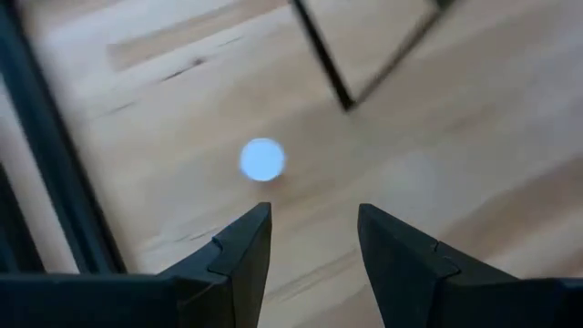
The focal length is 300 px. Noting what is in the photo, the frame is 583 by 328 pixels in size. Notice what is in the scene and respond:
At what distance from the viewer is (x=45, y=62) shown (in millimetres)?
230

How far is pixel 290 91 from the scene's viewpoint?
24.2 centimetres

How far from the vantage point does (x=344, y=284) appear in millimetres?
230

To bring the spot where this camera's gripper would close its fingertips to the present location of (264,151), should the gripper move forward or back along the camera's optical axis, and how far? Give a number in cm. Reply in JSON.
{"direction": "forward", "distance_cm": 6.8}

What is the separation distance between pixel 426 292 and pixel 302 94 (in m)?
0.199

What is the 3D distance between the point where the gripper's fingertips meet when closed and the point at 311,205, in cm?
12.5

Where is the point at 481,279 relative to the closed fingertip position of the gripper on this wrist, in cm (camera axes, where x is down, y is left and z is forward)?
(0.3, -2.7, -5.2)

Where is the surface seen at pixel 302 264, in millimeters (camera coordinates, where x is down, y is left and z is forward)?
(76, -7, 229)

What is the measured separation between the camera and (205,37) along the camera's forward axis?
0.796 feet

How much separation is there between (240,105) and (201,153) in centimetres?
5.0

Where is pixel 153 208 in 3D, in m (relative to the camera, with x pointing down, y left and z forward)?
(0.032, 0.108, 0.226)

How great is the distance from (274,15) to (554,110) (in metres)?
0.256

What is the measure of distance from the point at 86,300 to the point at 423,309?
64 millimetres

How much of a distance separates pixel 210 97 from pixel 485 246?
25.5cm

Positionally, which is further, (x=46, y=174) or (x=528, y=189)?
(x=528, y=189)

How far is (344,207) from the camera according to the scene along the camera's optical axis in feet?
0.773

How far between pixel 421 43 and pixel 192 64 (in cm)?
19.4

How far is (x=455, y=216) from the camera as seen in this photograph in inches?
9.47

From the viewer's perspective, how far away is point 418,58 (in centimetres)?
25.2

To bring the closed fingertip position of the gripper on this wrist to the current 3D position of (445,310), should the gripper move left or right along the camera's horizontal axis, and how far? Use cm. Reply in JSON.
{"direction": "right", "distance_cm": 2.0}

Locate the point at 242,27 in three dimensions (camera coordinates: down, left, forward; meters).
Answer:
(-0.116, 0.042, 0.245)

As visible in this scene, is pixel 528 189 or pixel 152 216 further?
pixel 528 189

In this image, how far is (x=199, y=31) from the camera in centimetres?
24.3

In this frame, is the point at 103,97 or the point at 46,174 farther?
the point at 103,97

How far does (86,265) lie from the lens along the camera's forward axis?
20.7 cm
